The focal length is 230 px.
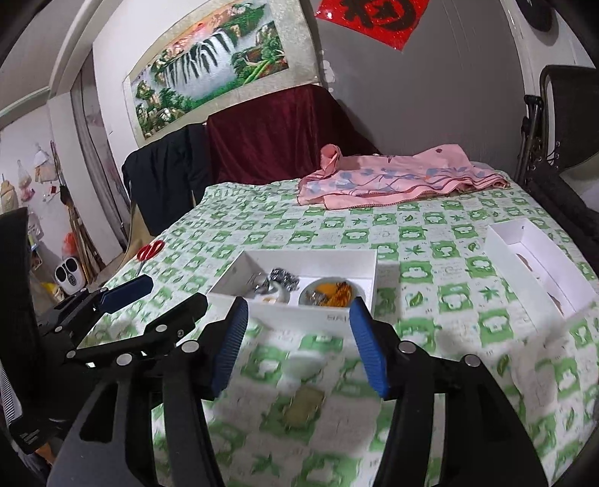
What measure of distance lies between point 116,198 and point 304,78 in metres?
2.26

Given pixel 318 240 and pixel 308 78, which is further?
pixel 308 78

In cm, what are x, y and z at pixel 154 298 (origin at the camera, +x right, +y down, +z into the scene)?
(-25.1, 9.5, 33.7)

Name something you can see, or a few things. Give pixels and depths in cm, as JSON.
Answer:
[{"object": "white open box", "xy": [293, 313], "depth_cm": 21.7}, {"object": "pink cloth", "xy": [399, 182], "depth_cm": 46.4}]

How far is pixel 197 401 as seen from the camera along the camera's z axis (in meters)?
0.05

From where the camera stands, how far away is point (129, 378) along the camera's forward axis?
52 mm

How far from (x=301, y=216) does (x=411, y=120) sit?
554 millimetres

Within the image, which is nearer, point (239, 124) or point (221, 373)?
point (221, 373)

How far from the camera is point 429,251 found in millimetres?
291

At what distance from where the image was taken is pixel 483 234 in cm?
28.5

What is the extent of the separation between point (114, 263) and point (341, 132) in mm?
2575

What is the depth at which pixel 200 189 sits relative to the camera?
0.92m

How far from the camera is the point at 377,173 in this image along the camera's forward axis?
53.4 centimetres

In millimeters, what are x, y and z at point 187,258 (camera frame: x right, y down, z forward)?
(-228, 30, 434)

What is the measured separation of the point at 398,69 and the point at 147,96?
123.7cm

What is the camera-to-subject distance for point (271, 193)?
2.006ft

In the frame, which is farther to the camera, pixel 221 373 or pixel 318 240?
pixel 318 240

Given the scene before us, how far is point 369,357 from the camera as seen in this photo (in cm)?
8.1
